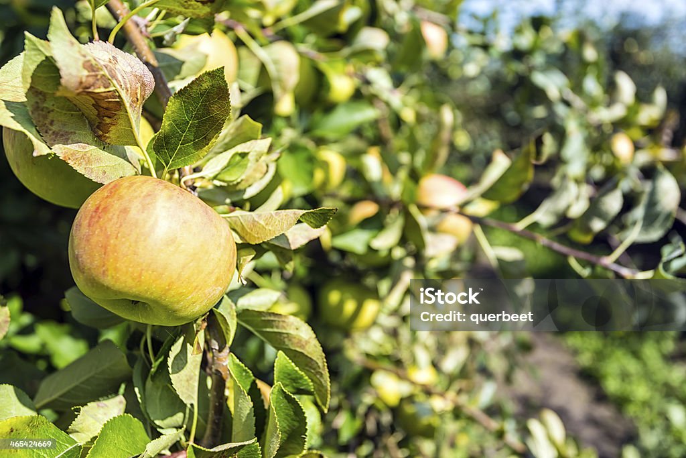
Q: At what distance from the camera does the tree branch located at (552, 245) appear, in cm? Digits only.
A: 69.9
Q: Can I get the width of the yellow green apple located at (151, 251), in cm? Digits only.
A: 7.9
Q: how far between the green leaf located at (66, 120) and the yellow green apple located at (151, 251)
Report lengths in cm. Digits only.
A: 7.3
